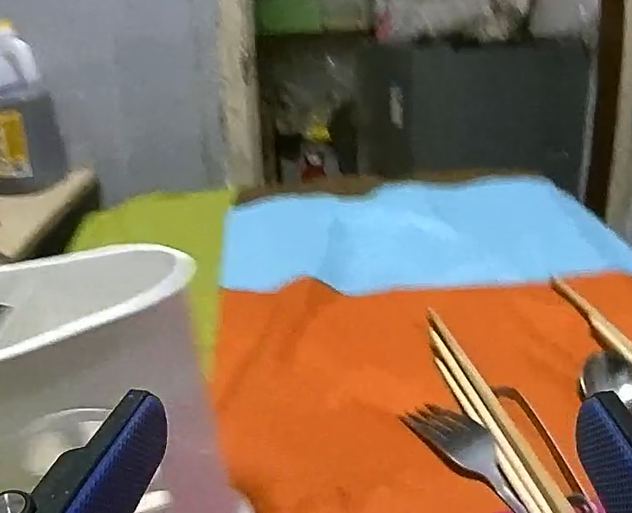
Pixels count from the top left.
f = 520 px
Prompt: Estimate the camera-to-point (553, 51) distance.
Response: approximately 111.2 cm

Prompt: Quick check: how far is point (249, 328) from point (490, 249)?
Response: approximately 20.4 cm

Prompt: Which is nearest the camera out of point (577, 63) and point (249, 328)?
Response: point (249, 328)

